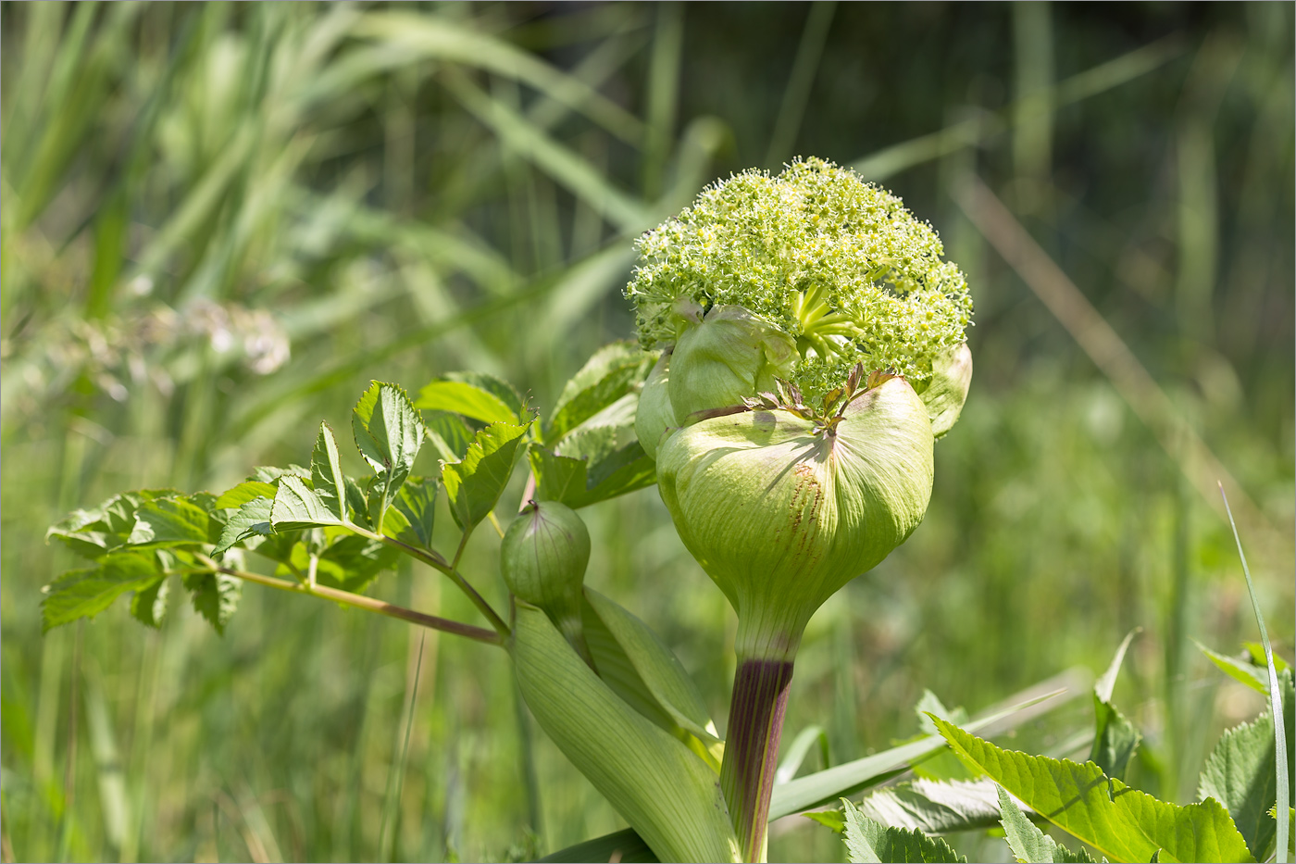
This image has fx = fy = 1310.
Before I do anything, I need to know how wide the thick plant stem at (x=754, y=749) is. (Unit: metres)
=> 0.016 m
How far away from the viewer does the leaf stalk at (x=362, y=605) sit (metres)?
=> 0.429 m
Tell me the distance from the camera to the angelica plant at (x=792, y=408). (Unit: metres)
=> 0.388 m
